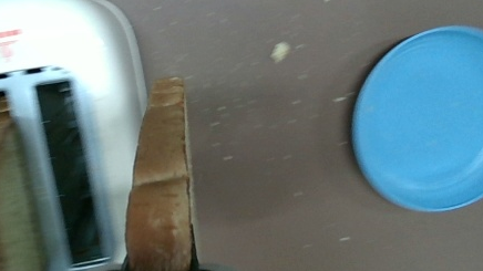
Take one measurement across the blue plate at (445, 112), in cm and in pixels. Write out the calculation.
True size: about 20.0 cm
Edges: (443, 27), (443, 209)
Size in pixels = 209 - 27 = 182 px
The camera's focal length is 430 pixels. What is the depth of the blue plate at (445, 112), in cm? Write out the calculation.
Depth = focal length * true size / size in pixels = 430 * 20.0 / 182 = 47.3 cm
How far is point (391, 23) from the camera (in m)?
0.453
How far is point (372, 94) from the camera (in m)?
0.454
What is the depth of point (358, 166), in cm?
47.1
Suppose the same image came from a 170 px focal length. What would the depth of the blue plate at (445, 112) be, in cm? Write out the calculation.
Depth = focal length * true size / size in pixels = 170 * 20.0 / 182 = 18.7 cm
